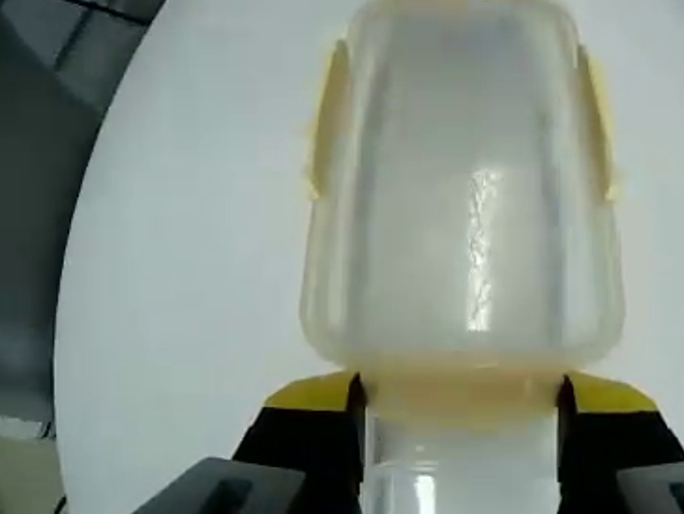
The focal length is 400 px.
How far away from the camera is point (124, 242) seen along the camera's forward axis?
0.25 m

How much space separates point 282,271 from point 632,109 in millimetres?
244

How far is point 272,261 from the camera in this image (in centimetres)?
22.3

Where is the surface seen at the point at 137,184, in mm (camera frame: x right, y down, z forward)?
(-152, -45, 259)

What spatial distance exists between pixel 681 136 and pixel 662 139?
0.02m

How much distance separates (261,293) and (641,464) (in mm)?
196

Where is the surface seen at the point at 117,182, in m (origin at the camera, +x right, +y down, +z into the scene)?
(-0.176, -0.047, 0.265)

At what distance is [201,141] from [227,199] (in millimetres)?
52

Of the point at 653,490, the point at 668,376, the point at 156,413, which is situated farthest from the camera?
the point at 156,413

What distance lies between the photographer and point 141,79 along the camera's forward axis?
0.940 feet

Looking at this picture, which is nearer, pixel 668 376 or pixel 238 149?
pixel 668 376

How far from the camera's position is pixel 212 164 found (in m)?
0.25

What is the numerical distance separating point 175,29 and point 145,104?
8.0 cm

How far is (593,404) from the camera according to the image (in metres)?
0.08

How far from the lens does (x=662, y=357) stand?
162mm

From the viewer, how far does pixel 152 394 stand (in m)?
0.22

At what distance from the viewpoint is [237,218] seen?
9.21 inches

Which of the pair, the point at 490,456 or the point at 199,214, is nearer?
the point at 490,456

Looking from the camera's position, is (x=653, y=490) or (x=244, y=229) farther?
(x=244, y=229)

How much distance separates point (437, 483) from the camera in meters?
0.18

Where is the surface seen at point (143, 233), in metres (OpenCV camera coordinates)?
(-0.139, -0.011, 0.248)

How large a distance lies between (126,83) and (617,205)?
38.9cm

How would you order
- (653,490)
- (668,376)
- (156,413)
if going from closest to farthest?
(653,490) < (668,376) < (156,413)
